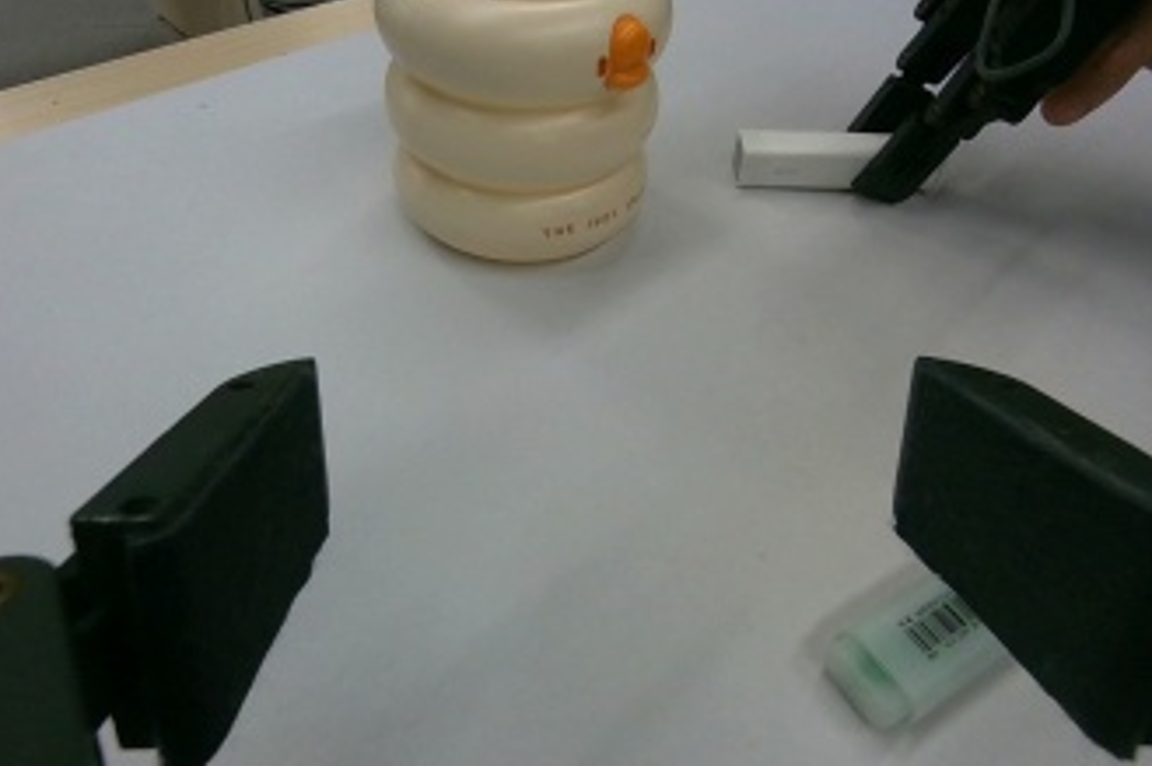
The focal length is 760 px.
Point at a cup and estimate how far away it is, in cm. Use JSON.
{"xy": [526, 92], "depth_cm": 23.8}
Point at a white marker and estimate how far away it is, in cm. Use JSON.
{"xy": [807, 162], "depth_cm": 32.8}
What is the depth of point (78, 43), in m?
1.855
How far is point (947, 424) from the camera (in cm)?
8.8
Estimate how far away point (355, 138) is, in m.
0.357
